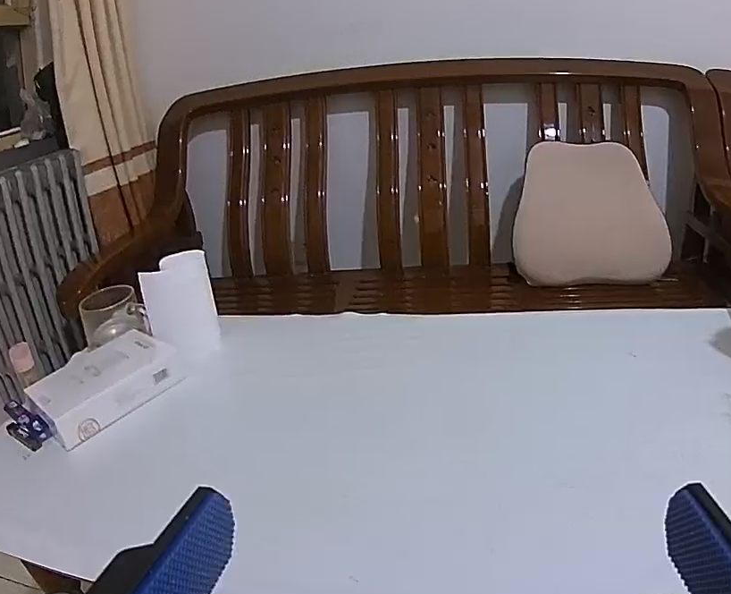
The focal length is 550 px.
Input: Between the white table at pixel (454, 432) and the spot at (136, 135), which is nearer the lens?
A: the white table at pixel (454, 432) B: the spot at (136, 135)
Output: A
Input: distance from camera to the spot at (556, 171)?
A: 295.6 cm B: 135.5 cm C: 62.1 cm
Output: B
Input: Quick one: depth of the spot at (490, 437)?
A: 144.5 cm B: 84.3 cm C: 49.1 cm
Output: C
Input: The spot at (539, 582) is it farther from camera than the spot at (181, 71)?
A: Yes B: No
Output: B
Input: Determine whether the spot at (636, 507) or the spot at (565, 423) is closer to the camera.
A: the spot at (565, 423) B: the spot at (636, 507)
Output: B
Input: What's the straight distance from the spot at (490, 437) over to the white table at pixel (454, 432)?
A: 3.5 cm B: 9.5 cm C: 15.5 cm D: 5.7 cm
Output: A
